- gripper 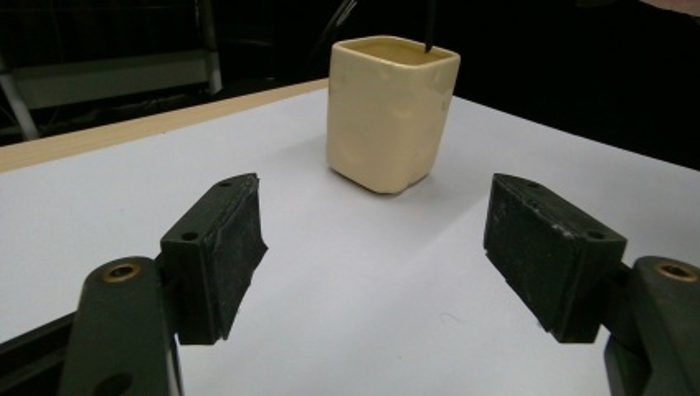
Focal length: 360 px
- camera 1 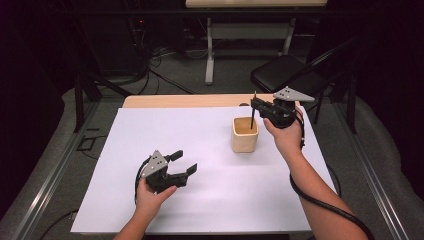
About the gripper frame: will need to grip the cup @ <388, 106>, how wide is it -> Roughly 9.6 cm.
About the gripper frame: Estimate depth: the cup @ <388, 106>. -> Roughly 25.5 cm.
